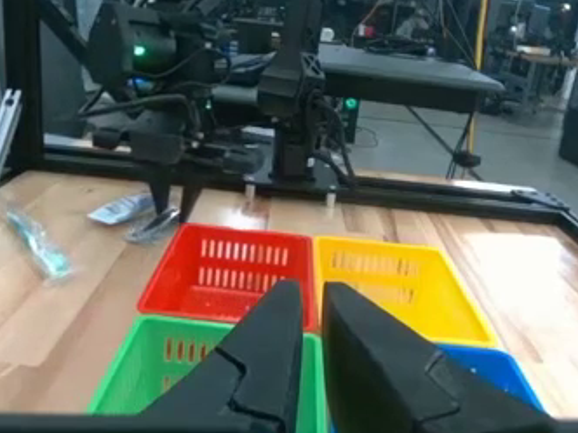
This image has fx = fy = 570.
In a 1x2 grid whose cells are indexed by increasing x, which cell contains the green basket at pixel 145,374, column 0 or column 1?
column 0
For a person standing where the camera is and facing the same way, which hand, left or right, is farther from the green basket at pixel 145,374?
right
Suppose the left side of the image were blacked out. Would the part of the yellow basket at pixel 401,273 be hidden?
no
